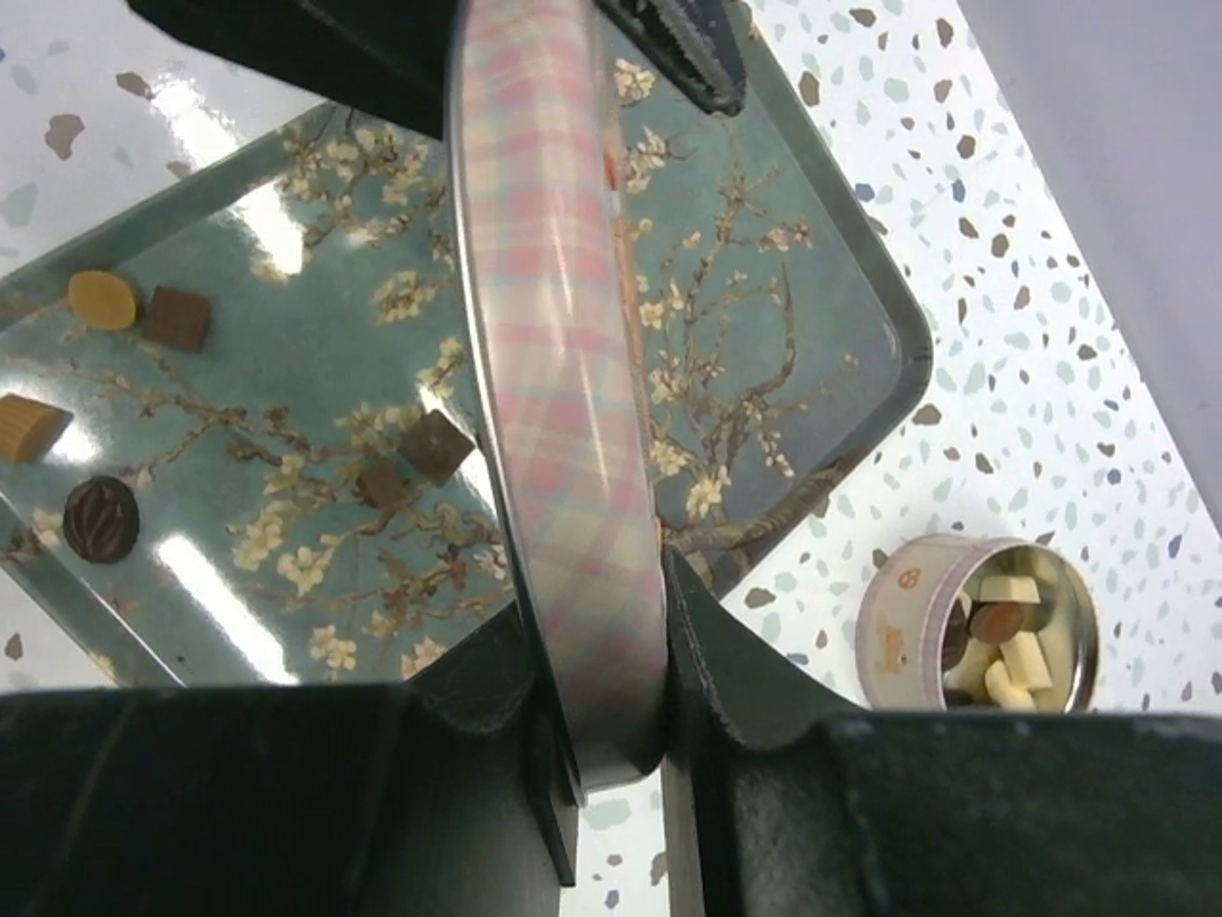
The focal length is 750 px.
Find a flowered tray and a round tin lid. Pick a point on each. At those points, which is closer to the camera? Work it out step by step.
Flowered tray: at (898, 354), depth ≈ 47.5 cm
Round tin lid: at (556, 381), depth ≈ 7.0 cm
Compare the depths: 7.0 < 47.5
Closer to the camera: round tin lid
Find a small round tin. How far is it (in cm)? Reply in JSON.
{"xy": [972, 621], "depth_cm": 48.5}
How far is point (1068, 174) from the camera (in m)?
0.543
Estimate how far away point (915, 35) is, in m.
0.492
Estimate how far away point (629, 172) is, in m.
0.403
